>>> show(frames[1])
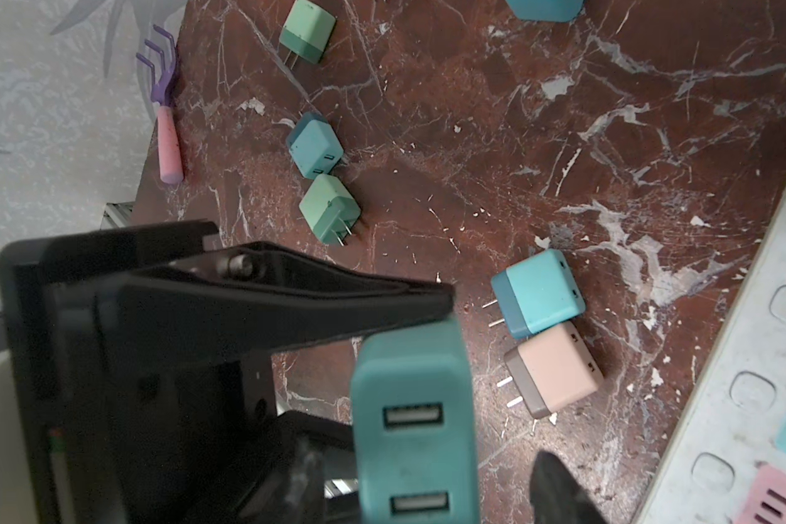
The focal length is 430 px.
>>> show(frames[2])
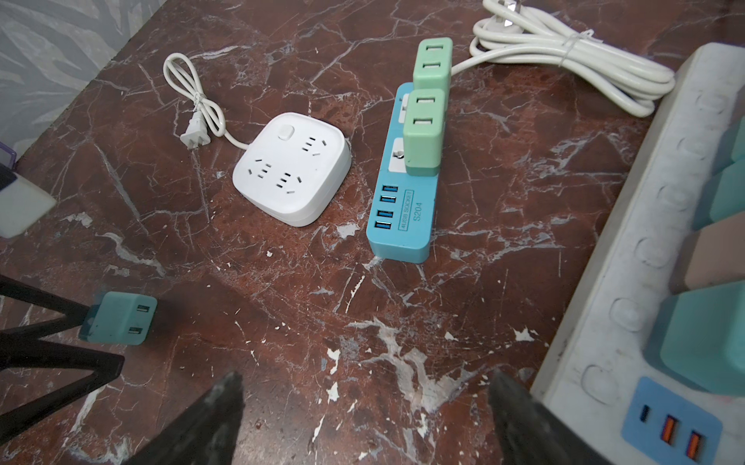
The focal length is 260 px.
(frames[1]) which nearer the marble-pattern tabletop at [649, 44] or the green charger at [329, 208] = the marble-pattern tabletop
